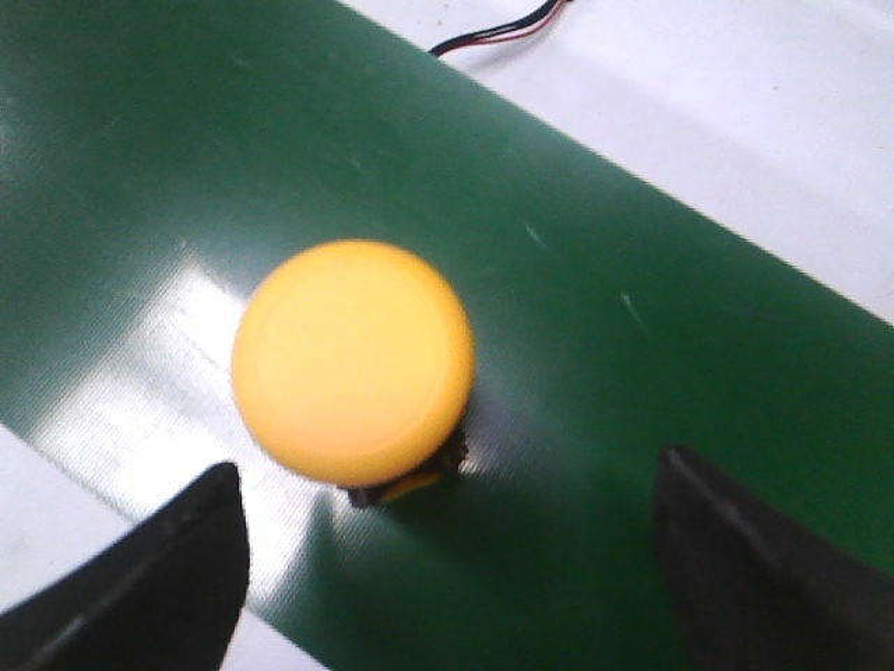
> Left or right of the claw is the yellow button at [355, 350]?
Left.
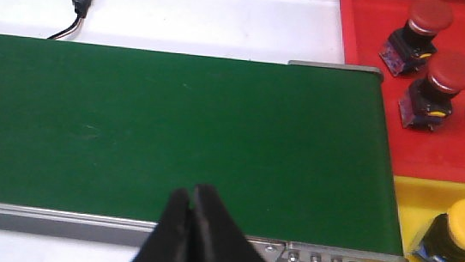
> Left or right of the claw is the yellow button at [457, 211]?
Right.
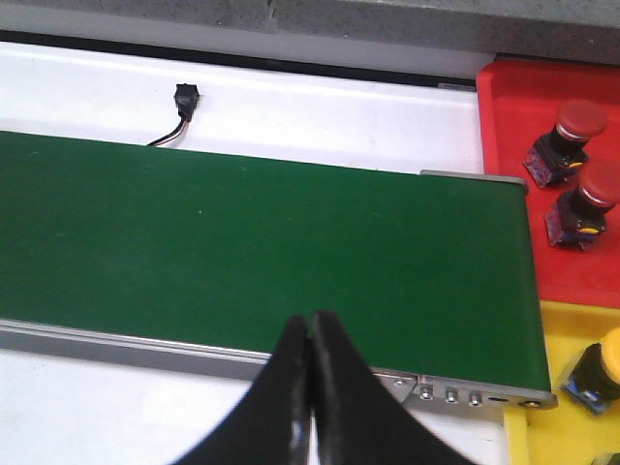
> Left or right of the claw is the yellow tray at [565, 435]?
Right.
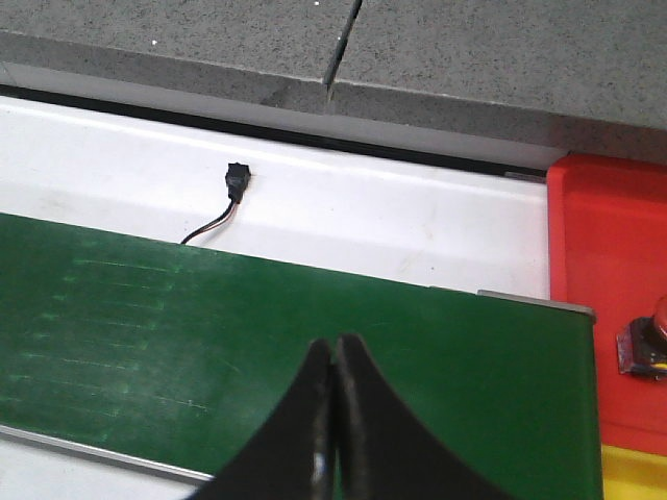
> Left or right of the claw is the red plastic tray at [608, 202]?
Right.
